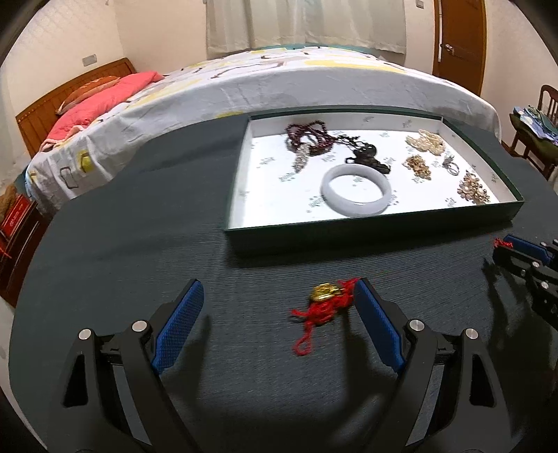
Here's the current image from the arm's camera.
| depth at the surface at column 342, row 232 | 14 cm |
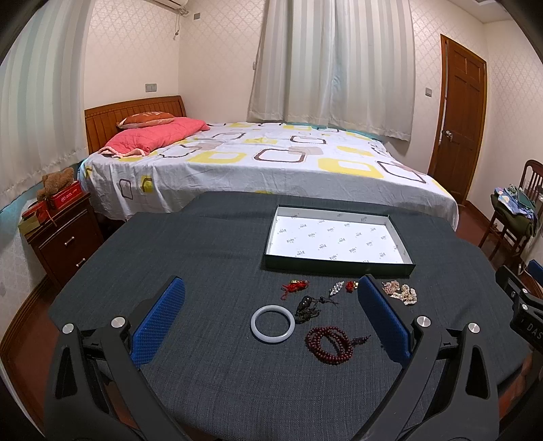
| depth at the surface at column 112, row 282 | 34 cm |
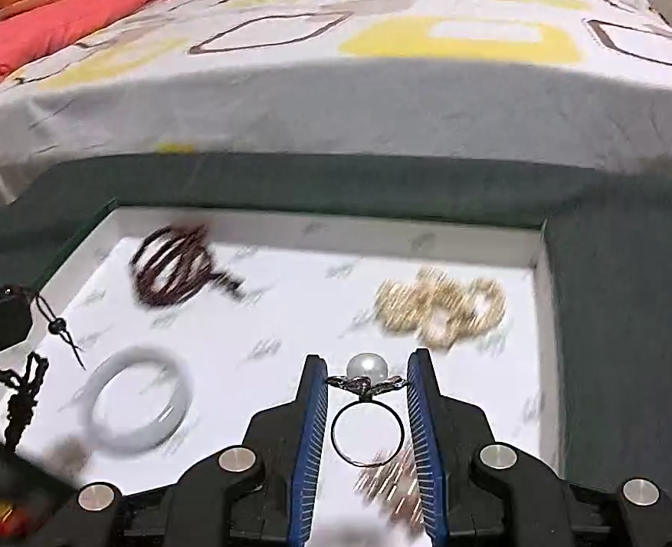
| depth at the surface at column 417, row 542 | 17 cm |
